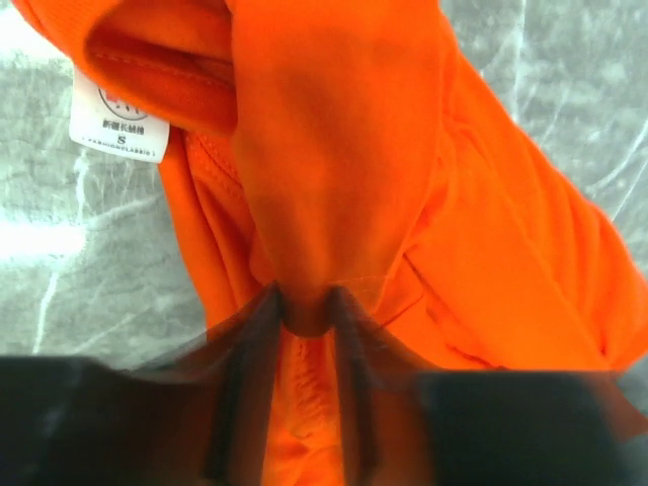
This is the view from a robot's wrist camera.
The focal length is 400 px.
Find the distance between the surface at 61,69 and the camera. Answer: 0.129 m
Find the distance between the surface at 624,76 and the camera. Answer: 0.224 m
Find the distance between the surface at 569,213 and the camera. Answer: 0.218 m
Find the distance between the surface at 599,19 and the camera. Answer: 0.203 m
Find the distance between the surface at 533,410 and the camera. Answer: 0.031 m
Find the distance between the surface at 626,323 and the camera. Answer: 0.269 m
